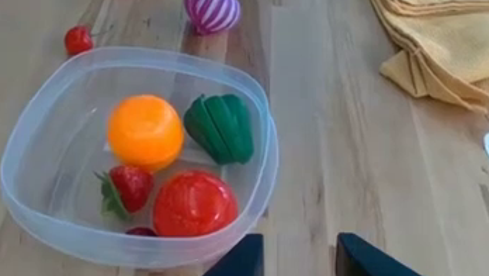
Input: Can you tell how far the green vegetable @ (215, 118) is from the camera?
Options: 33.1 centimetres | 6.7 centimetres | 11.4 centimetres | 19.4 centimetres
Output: 33.1 centimetres
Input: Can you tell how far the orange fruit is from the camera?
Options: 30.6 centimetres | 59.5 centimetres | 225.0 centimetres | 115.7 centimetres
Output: 30.6 centimetres
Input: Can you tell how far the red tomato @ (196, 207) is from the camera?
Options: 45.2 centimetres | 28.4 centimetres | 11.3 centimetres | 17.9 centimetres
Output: 28.4 centimetres
